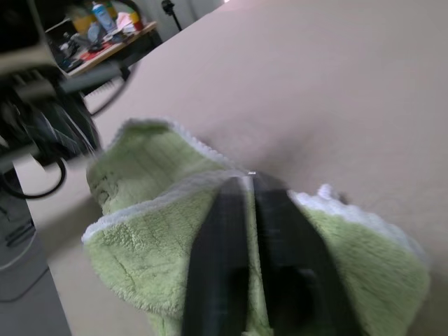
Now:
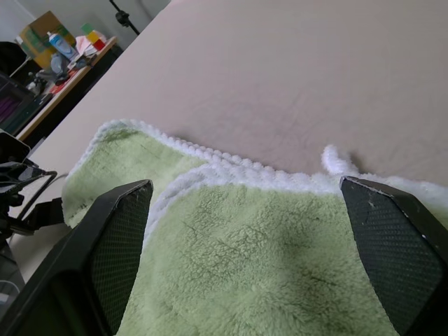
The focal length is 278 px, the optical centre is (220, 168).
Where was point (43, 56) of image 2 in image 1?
[83, 22]
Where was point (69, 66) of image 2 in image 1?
[105, 38]
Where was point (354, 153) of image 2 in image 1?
[344, 195]
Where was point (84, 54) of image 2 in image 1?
[122, 31]
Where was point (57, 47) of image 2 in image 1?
[98, 18]
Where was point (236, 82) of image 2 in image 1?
[262, 105]
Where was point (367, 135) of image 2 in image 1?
[358, 183]
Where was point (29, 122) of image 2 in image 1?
hidden
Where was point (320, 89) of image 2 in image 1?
[331, 134]
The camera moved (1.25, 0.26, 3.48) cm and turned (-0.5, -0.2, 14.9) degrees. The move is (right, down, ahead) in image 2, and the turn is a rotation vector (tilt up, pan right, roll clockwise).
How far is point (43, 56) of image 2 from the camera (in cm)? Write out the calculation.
In image 1: (83, 22)
Lens distortion: small
Corrected for the turn = (83, 22) rotated by (0.5, 0.2, -14.9) degrees = (50, 59)
Parallax in x = 50 - 43 = 7 px, too small to triangulate
Depth ~ 131.1 cm
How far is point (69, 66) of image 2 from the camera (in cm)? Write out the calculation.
In image 1: (105, 38)
Lens distortion: small
Corrected for the turn = (105, 38) rotated by (0.5, 0.2, -14.9) degrees = (76, 69)
Parallax in x = 76 - 69 = 7 px, too small to triangulate
Depth ~ 122.6 cm
